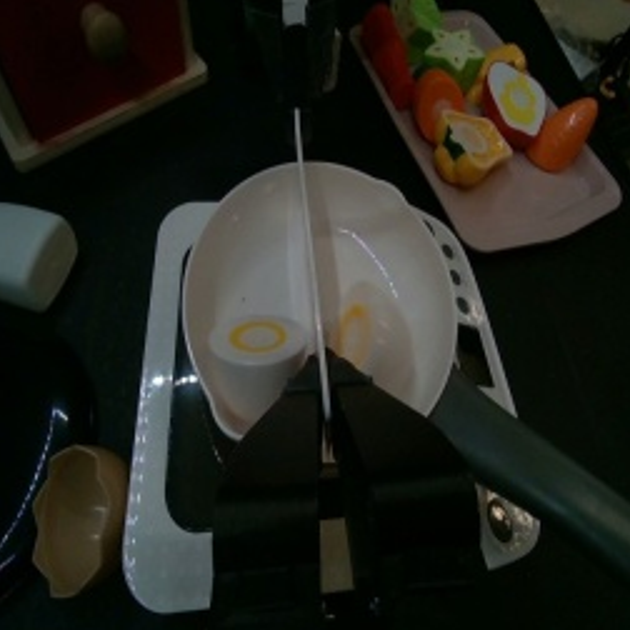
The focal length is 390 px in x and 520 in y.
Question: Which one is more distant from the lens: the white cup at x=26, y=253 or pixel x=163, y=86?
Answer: pixel x=163, y=86

